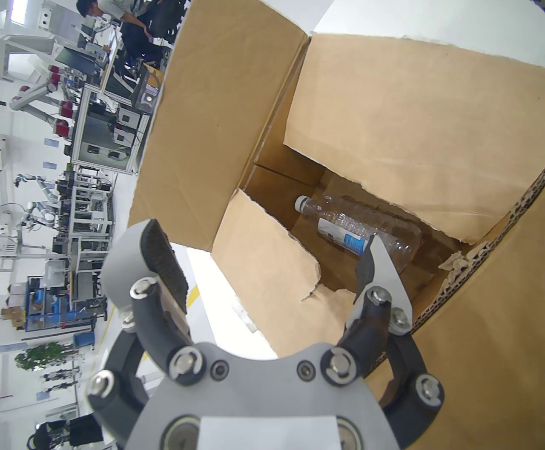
What's the length of the vector from the spot at pixel (x=81, y=104) to the spot at pixel (x=167, y=31), in meters? Answer in a sentence.
The straight-line distance between the spot at pixel (x=81, y=104) and the spot at pixel (x=167, y=31) is 1.37m.
At what distance from the camera does the spot at pixel (x=191, y=64) appear, in meters? Answer in a sentence.
Along the camera's viewing axis, the spot at pixel (x=191, y=64) is 0.22m out.
Relative to the camera, is the spot at pixel (x=354, y=206) farther off than the spot at pixel (x=81, y=104)? (yes/no)
no
So how far away from us is the spot at pixel (x=81, y=113) in this picture, in meters? Answer in a sentence.
In camera coordinates, the spot at pixel (x=81, y=113) has a depth of 2.39m.
Is it the spot at pixel (x=102, y=314) or the spot at pixel (x=61, y=122) that's farther from the camera? Answer in a sentence.
Of the pair the spot at pixel (x=102, y=314) and the spot at pixel (x=61, y=122), the one farther out is the spot at pixel (x=102, y=314).
distance the spot at pixel (x=81, y=113) and the spot at pixel (x=61, y=122)
In meters, please. Answer in a sentence.
Measured in 3D, the distance from the spot at pixel (x=81, y=113) to the spot at pixel (x=61, y=122) is 0.60m.
Let me know the depth of the spot at pixel (x=167, y=31). In meters, please. Answer in a sentence.
The distance from the camera to the spot at pixel (x=167, y=31) is 2.08m.
What's the distance between the spot at pixel (x=102, y=314) and the spot at pixel (x=354, y=206), in meters? Reply in plain English.
Straight-line distance, the spot at pixel (x=102, y=314) to the spot at pixel (x=354, y=206): 5.58m.
